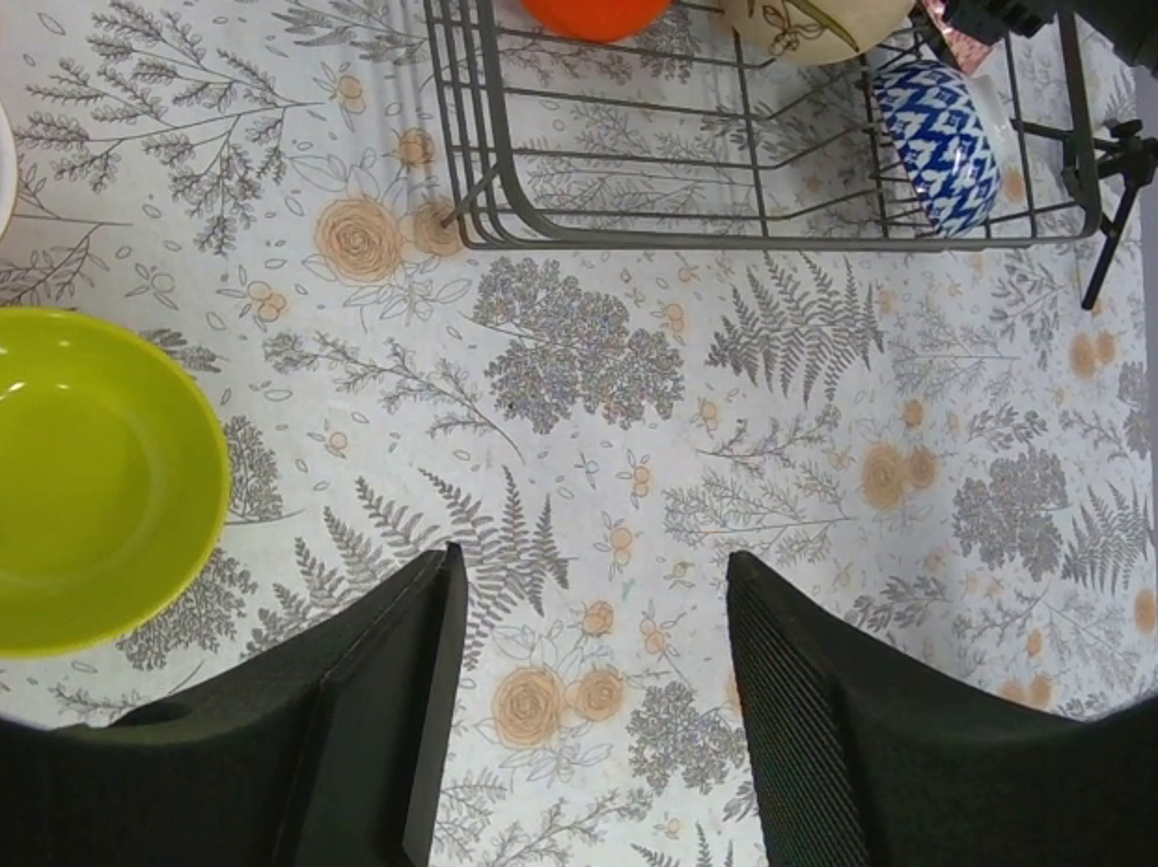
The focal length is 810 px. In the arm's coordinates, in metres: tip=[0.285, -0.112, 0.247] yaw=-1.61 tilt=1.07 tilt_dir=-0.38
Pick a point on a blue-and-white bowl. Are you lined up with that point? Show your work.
Blue-and-white bowl: at (937, 125)
Spot straight below the gripper: (312, 542)
Offset right in the image: about 0.294 m
Offset up in the image: about 0.227 m
Image right, in the arm's axes = (cos(yaw), sin(yaw)) = (cos(-1.61), sin(-1.61)) = (-0.039, -0.999)
Image up, in the arm's axes = (-sin(yaw), cos(yaw)) = (0.999, -0.039)
Move = offset right * image right + offset up * image up = 0.294 * (-0.039, -0.999) + 0.227 * (0.999, -0.039) = (0.215, -0.303) m
New position = tip + move = (0.285, -0.112) + (0.215, -0.303) = (0.500, -0.415) m
Distance to move = sqrt(0.215^2 + (-0.303)^2) = 0.372 m
Lined up (within 0.02 m)? 0.372 >= 0.02, so no
